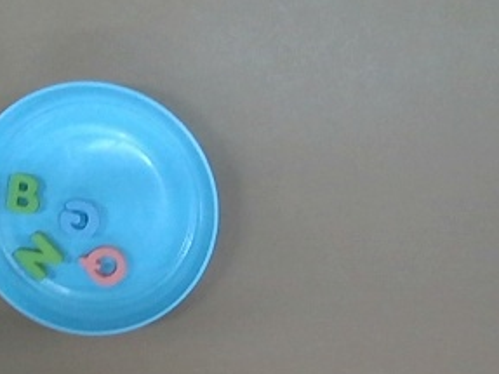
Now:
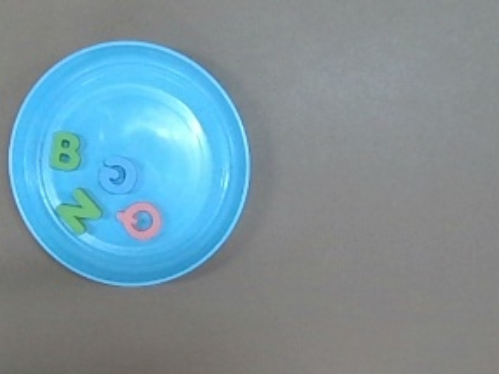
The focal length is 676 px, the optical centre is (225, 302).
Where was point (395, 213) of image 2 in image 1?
[368, 254]
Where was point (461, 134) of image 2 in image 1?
[436, 174]
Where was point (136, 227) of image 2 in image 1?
[100, 271]
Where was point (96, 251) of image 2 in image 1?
[58, 297]
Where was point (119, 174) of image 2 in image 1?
[80, 219]
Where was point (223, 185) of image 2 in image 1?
[190, 228]
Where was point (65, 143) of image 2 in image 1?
[22, 186]
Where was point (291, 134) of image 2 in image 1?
[261, 175]
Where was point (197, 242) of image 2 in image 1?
[164, 287]
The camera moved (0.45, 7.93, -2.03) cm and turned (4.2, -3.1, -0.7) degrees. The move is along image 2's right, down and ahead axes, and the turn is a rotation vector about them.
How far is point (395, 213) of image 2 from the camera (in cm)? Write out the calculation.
Same point in image 1: (368, 254)
Lens distortion: small
Corrected for the turn = (368, 254) rotated by (-4.2, 3.1, 0.7) degrees = (407, 305)
Shift in y = 305 − 213 = 92 px
Pixels from centre = 305 − 302 = 3 px
Depth = (focal length × move down − pixels from centre × move ahead) / shift = (676 × 7.93 − 3 × (-2.03)) / 92 = (5360.68 − (-6.09)) / 92 = 5366.77 / 92 = 58.3 cm
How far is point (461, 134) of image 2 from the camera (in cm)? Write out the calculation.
Same point in image 1: (436, 174)
Lens distortion: small
Corrected for the turn = (436, 174) rotated by (-4.2, 3.1, 0.7) degrees = (476, 226)
Shift in y = 226 − 134 = 92 px
Pixels from centre = 226 − 302 = -76 px
Depth = (focal length × move down − pixels from centre × move ahead) / shift = (676 × 7.93 − (-76) × (-2.03)) / 92 = (5360.68 − 154.28) / 92 = 5206.4 / 92 = 56.6 cm
